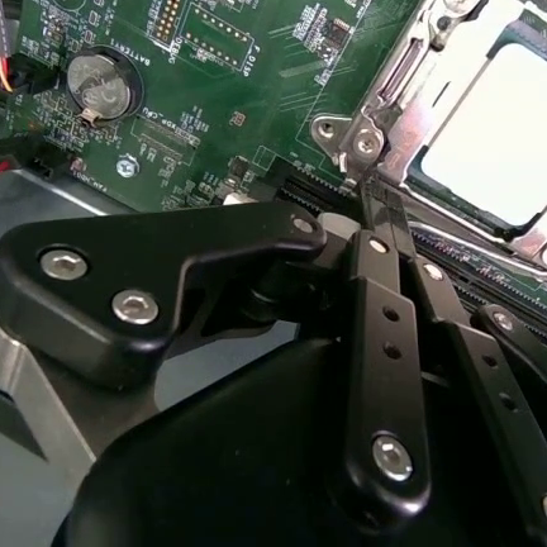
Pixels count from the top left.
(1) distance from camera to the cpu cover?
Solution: 133 mm.
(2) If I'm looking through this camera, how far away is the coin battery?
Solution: 149 mm.
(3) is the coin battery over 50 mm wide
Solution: No.
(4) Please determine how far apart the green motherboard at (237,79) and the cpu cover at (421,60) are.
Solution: 54 mm.
